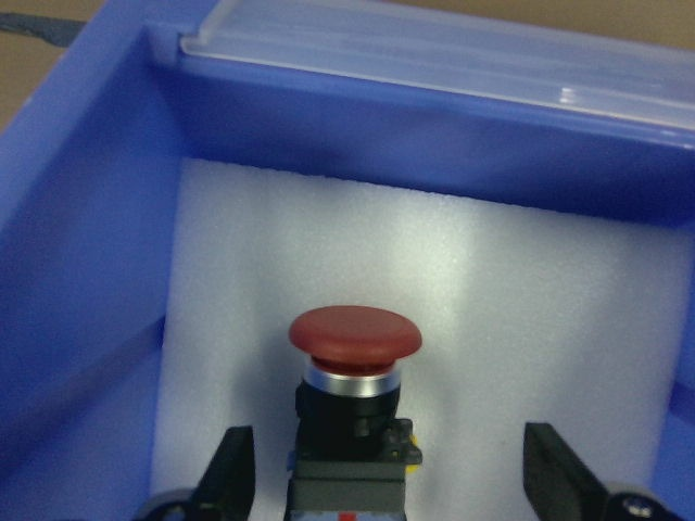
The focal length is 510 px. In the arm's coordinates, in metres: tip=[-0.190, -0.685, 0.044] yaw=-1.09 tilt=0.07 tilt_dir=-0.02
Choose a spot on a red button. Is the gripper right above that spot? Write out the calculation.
Red button: at (349, 339)
Where the gripper would land: (386, 442)
Offset right in the image ≈ -0.012 m
Offset up in the image ≈ 0.037 m
Image right, in the arm's axes = (cos(yaw), sin(yaw)) = (cos(-1.09), sin(-1.09)) = (0.462, -0.887)
Image up, in the arm's axes = (-sin(yaw), cos(yaw)) = (0.887, 0.462)
Move = offset right × image right + offset up × image up = -0.012 × (0.462, -0.887) + 0.037 × (0.887, 0.462) = (0.027, 0.028) m
Goal = tip + move = (-0.190, -0.685) + (0.027, 0.028) = (-0.163, -0.657) m
Length of the move = √(0.027² + 0.028²) = 0.039 m
Lined up (within 0.02 m)? 0.039 ≥ 0.02, so no
